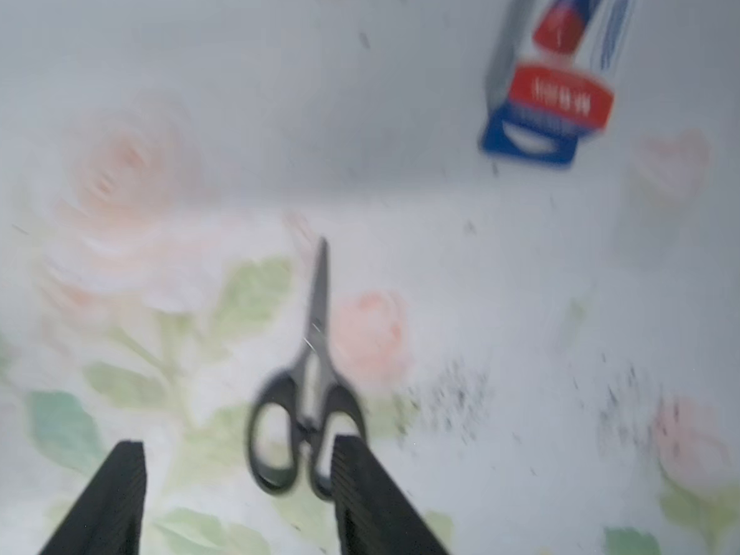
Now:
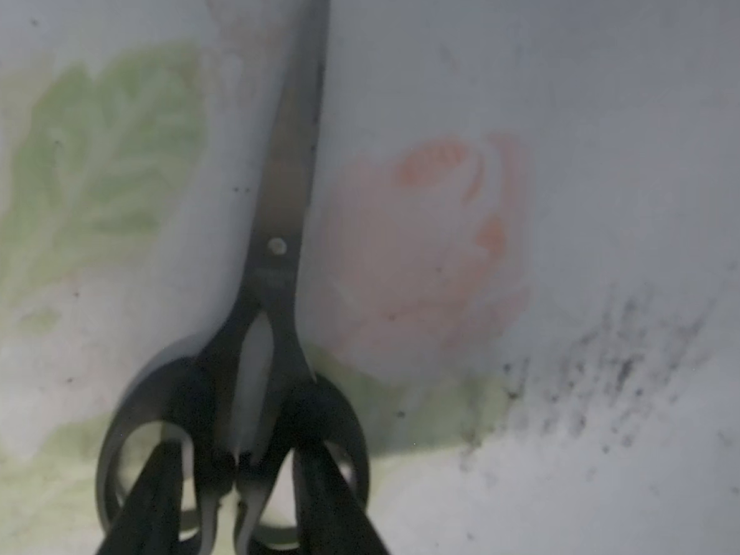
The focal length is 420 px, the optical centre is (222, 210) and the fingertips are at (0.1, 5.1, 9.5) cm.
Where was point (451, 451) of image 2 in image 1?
[393, 437]
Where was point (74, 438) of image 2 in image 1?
[224, 415]
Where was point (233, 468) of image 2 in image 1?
[306, 430]
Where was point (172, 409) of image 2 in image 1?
[274, 392]
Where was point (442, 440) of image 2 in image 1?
[388, 429]
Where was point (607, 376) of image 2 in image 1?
[454, 398]
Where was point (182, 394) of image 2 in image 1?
[278, 387]
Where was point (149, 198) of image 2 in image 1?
[269, 307]
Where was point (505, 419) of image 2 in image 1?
[414, 419]
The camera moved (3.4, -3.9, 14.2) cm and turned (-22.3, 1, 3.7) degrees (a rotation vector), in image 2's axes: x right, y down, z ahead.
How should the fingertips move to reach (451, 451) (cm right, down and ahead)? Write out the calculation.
In image 1: (393, 437)
Lens distortion: small
Without the rotation = (393, 437) rotated by (22.3, -1, -3.7) degrees = (374, 245)
Parallax in y = 245 - 451 = -206 px
Pixels from centre = 245 - 210 = 35 px
Depth = (focal length * move down - pixels from centre * move ahead) / parallax = (420 * (-3.9) - 35 * 14.2) / (-206) = (-1638 - 497) / (-206) = -2135 / (-206) = 10.4 cm
Right of the camera ~ 5.7 cm
Down from the camera ~ 5.6 cm
From the fingertips = (right, down, depth) - fingertips = (5.7, 5.6, 10.4) - (0.1, 5.1, 9.5) = (5.6, 0.5, 0.9) cm
Would the fingertips close on that exact spot? no
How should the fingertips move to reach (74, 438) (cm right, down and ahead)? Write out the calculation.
In image 1: (224, 415)
Lens distortion: small
Without the rotation = (224, 415) rotated by (22.3, -1, -3.7) degrees = (224, 237)
Parallax in y = 237 - 438 = -201 px
Pixels from centre = 237 - 210 = 27 px
Depth = (focal length * move down - pixels from centre * move ahead) / parallax = (420 * (-3.9) - 27 * 14.2) / (-201) = (-1638 - 383.4) / (-201) = -2021.4 / (-201) = 10.1 cm
Right of the camera ~ -3.5 cm
Down from the camera ~ 5.2 cm
From the fingertips = (right, down, depth) - fingertips = (-3.5, 5.2, 10.1) - (0.1, 5.1, 9.5) = (-3.6, 0.1, 0.6) cm
Would the fingertips close on that exact spot? maybe
